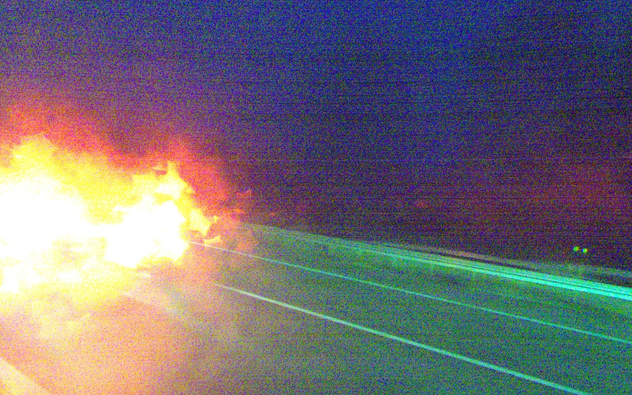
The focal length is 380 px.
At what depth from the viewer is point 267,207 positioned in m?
29.1

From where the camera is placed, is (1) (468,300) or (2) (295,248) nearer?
(1) (468,300)

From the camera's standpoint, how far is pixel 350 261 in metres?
13.8

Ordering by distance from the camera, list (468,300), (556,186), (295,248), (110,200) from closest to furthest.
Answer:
(110,200) → (468,300) → (295,248) → (556,186)

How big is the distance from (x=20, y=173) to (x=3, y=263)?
3.88 feet

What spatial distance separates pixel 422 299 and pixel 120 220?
6.70 meters

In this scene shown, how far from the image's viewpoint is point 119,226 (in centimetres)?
378

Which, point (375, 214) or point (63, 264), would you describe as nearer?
point (63, 264)

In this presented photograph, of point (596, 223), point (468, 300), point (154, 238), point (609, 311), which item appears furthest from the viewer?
point (596, 223)

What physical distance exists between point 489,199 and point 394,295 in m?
18.2

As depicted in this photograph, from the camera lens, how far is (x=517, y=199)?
22.4 m

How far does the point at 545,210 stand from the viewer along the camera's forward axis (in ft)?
72.5

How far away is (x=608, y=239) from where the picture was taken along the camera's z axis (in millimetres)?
20195

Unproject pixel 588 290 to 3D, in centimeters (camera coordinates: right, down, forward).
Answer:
(718, 236, 977)

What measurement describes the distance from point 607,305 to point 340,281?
714 centimetres

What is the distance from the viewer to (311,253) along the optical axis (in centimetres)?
1491

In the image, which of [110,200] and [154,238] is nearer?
[110,200]

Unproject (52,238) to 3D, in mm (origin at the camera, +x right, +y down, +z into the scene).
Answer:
(-2256, 342, 3372)

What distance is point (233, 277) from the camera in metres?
7.94

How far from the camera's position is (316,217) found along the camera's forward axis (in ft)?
71.7

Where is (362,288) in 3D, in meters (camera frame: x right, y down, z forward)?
(1.07, 2.01, 8.67)

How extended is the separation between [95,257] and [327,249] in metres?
13.5

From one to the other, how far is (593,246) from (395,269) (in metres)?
14.7
